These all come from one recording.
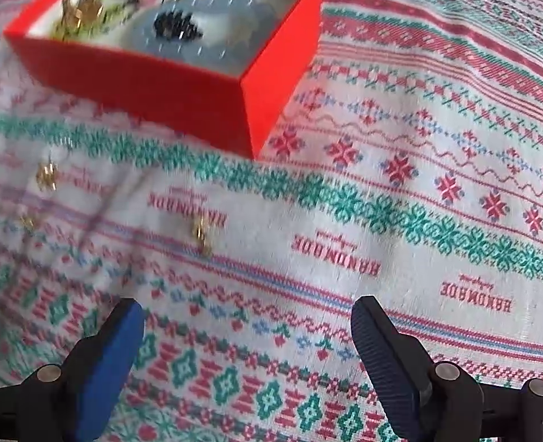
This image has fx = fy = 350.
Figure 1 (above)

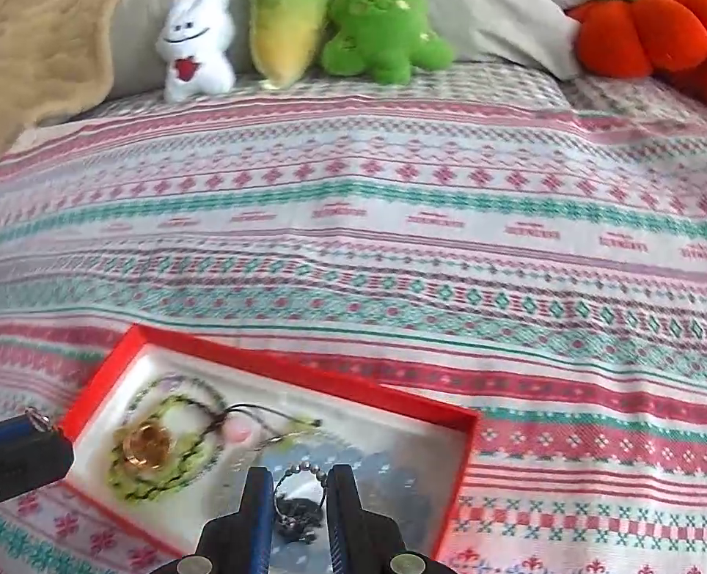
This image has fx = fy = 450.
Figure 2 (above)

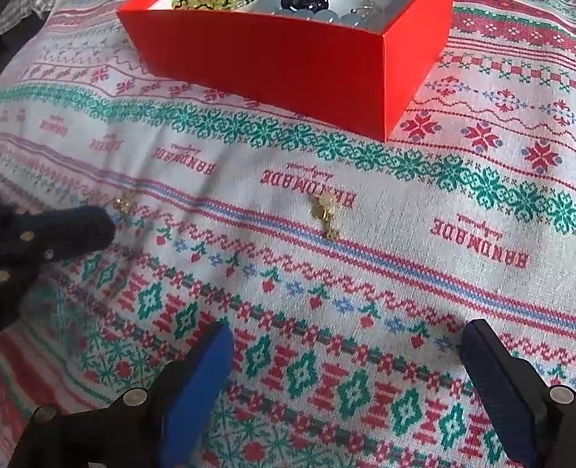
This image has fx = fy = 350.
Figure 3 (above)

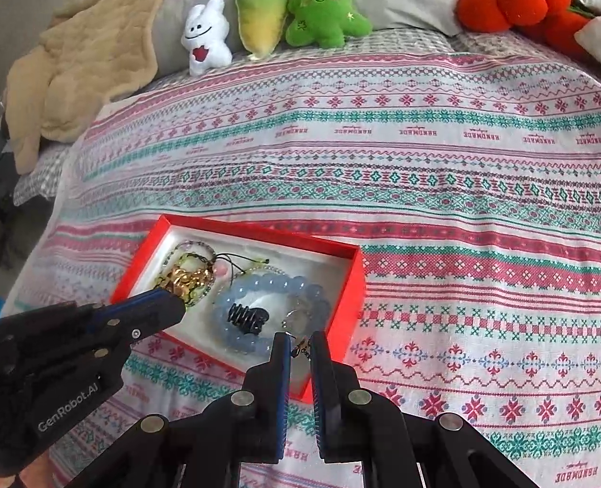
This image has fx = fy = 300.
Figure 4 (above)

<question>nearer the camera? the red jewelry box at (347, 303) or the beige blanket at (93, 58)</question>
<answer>Looking at the red jewelry box at (347, 303) and the beige blanket at (93, 58), what sits nearer the lens is the red jewelry box.</answer>
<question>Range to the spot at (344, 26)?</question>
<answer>Seen from the camera, the spot at (344, 26) lies at a depth of 444 mm.</answer>
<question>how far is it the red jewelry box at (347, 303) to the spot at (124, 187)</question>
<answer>A string stretched from the red jewelry box at (347, 303) to the spot at (124, 187) would measure 350 mm.</answer>
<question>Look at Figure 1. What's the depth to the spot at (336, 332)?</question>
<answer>The spot at (336, 332) has a depth from the camera of 140 mm.</answer>
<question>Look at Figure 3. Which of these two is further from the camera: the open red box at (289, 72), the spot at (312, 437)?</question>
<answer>Comparing how far the open red box at (289, 72) and the spot at (312, 437) are from the camera, the farther is the open red box at (289, 72).</answer>
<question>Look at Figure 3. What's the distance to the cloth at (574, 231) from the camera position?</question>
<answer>The z-distance from the camera to the cloth at (574, 231) is 104 mm.</answer>
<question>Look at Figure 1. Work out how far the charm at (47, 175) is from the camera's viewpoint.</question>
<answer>The charm at (47, 175) has a depth from the camera of 170 mm.</answer>
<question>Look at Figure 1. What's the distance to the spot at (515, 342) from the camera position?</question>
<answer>The spot at (515, 342) is at a depth of 129 mm.</answer>
